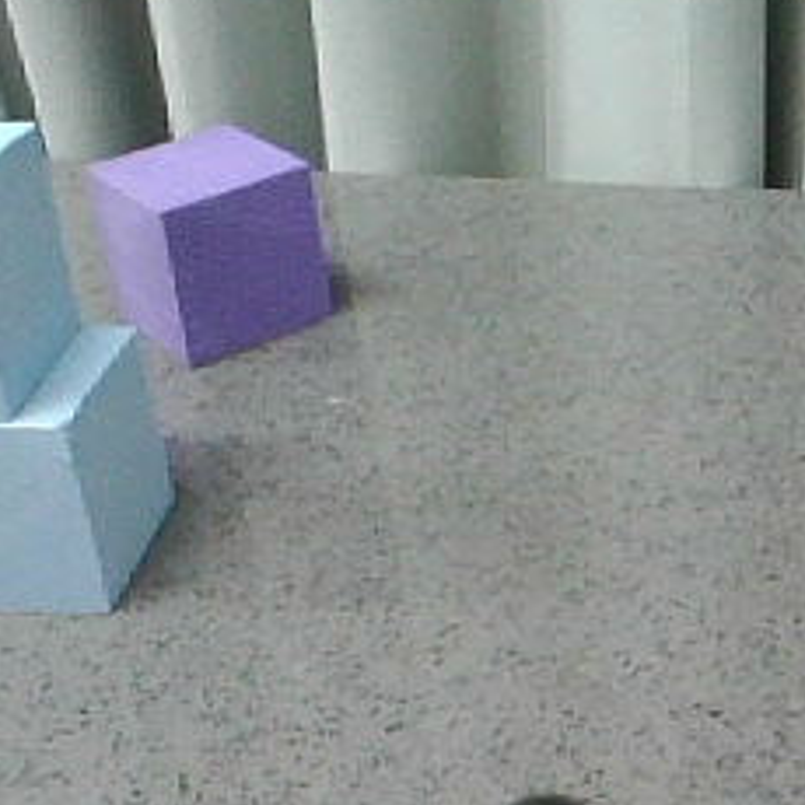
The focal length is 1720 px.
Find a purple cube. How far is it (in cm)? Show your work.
Location: (208, 218)
Opposite edges: (113, 275), (317, 211)
Size in the image = √((317 − 113)² + (275 − 211)²) = 214 px
Physical size ≈ 7.7 cm
Depth = focal length × physical size / size in the image = 1720 × 7.7 / 214 = 61.9 cm
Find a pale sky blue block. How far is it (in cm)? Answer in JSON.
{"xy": [36, 509], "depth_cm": 46.7}
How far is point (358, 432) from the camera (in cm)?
56.0
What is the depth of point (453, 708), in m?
0.435
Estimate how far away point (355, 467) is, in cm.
54.0
